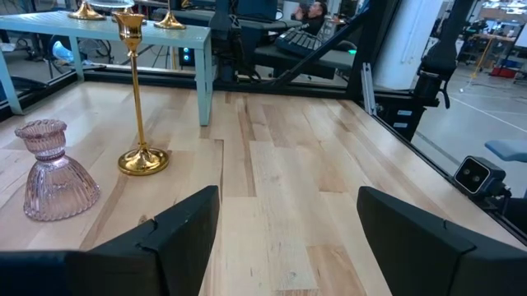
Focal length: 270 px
The tall gold holder at column 143, row 161 — left of the gripper or not? -> Yes
How far forward until the jaws are level with the tall gold holder at column 143, row 161, in millimetres? Leave out the unit. -> 221
